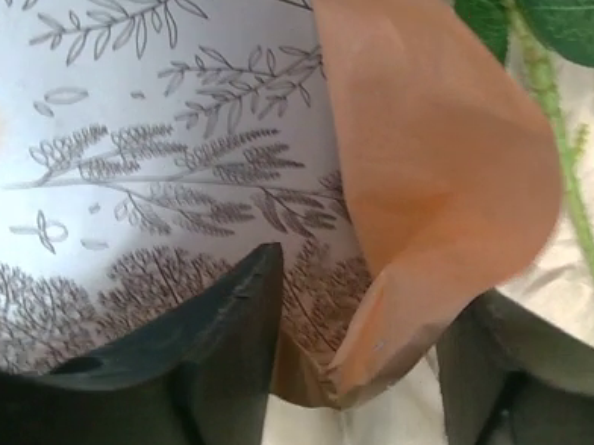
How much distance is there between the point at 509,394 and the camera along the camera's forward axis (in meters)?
0.073

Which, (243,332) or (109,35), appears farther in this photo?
(109,35)

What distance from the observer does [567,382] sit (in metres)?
0.063

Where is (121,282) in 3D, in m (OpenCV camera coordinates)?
(-0.051, 0.017, 0.180)

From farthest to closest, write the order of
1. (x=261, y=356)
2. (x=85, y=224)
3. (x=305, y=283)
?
1. (x=305, y=283)
2. (x=85, y=224)
3. (x=261, y=356)

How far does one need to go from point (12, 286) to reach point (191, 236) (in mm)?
49

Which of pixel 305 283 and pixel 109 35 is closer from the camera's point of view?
pixel 109 35

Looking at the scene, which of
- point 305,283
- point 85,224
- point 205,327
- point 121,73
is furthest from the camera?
point 305,283

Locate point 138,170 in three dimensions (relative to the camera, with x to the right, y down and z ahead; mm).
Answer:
(-41, -14, 160)

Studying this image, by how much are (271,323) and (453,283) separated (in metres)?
0.048

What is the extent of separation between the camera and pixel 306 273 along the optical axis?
0.641 feet

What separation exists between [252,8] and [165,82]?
0.028 m

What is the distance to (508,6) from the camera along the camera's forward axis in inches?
5.24

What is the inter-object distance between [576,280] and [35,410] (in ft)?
0.736

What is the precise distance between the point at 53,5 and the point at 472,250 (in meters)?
0.105

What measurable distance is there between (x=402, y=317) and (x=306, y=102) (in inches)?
2.69

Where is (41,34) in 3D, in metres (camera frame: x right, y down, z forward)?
(-0.057, -0.042, 0.136)

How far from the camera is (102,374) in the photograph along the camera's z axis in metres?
0.071

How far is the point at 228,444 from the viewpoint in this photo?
9.7cm

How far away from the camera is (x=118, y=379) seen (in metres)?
0.068

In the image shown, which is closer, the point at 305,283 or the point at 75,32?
the point at 75,32

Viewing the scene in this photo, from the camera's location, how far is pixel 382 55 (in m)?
0.117

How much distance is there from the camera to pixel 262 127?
162 mm
